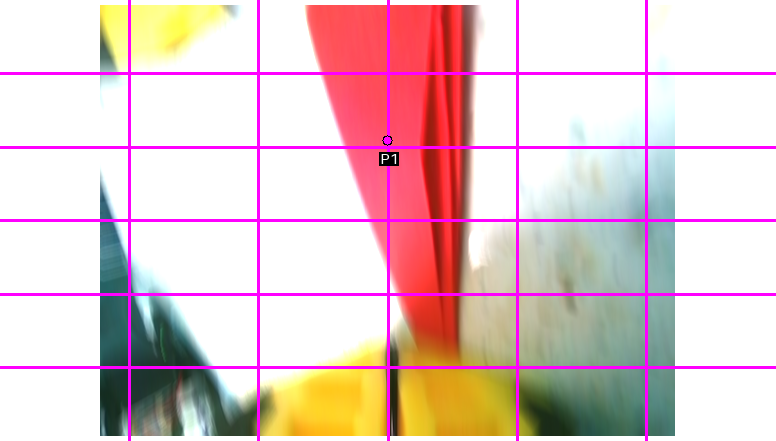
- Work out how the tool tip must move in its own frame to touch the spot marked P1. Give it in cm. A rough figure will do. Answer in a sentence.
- Your fingertips get to the spot marked P1 if you move the hand 0 centimetres left, 6 centimetres up and 0 centimetres forward.
